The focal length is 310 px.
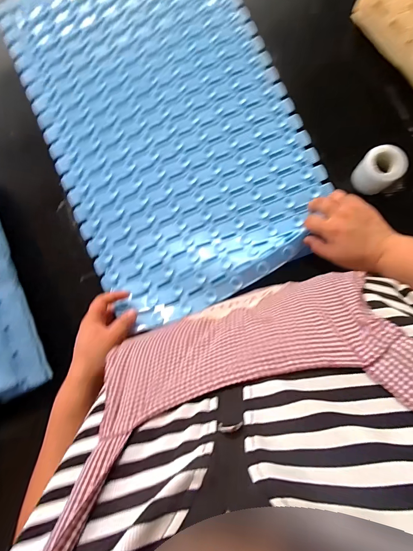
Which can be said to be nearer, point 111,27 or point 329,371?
point 329,371

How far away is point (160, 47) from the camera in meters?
0.576

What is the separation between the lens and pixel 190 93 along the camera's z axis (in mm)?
560

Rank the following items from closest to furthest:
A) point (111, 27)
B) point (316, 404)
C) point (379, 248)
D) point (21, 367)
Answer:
point (316, 404) → point (379, 248) → point (21, 367) → point (111, 27)

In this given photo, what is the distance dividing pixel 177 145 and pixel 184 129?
3.6 centimetres

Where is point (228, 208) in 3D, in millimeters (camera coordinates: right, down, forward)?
(39, -118, 531)

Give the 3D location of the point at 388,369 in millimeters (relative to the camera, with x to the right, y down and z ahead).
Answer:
(116, 59, 194)

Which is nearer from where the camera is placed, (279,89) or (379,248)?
(379,248)

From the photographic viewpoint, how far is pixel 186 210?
54.0 cm

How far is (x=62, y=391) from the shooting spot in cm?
44.0

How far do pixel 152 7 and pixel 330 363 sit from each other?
0.724 m

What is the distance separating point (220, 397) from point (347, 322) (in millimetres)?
112

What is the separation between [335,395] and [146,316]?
36.5cm

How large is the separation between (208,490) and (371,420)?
0.327 feet

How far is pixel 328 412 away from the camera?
18.8cm

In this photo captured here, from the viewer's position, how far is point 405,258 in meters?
0.396

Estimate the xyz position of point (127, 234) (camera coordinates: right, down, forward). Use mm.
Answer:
(-139, -74, 550)

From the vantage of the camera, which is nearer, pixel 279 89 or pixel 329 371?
pixel 329 371

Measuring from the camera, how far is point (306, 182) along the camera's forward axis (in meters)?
0.518

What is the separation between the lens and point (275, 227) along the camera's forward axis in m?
0.515

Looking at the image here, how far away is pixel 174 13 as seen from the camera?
57.9 centimetres

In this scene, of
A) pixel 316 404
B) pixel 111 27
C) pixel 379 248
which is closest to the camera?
pixel 316 404

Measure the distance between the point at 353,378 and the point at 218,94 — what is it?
540 millimetres
